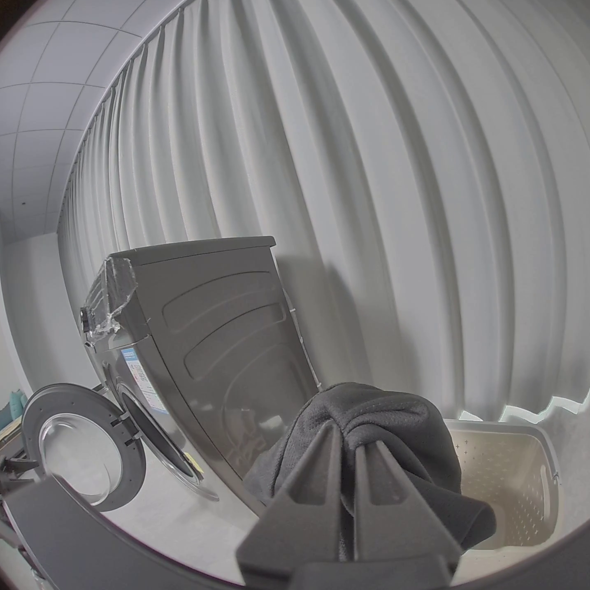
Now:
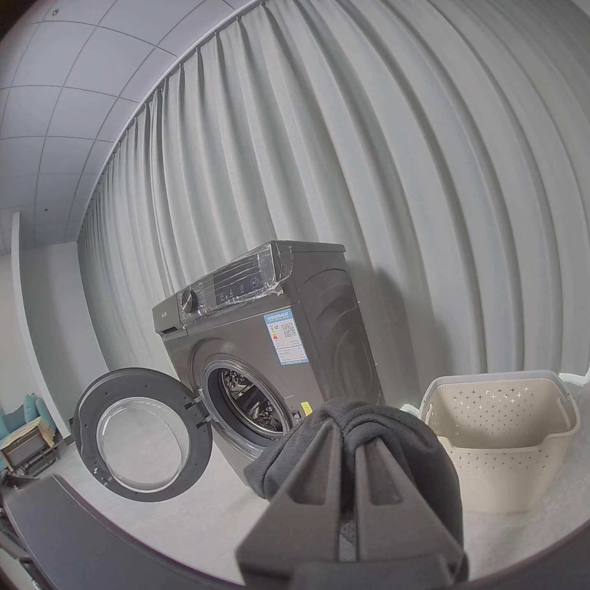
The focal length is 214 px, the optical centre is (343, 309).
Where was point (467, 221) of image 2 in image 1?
[443, 202]
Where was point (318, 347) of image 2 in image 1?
[185, 390]
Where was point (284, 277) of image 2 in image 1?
[119, 307]
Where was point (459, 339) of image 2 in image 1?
[429, 355]
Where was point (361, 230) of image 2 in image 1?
[307, 216]
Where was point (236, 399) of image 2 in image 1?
hidden
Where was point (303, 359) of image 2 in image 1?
[162, 408]
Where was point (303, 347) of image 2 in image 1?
[158, 395]
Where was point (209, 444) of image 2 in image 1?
[141, 460]
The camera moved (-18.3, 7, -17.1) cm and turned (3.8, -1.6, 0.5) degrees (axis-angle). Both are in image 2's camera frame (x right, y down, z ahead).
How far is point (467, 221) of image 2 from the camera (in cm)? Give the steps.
In image 1: (443, 202)
Lens distortion: too large to triangulate
Depth ≈ 72.7 cm
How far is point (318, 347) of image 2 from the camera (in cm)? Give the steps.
In image 1: (185, 390)
Lens distortion: too large to triangulate
Depth ≈ 43.3 cm
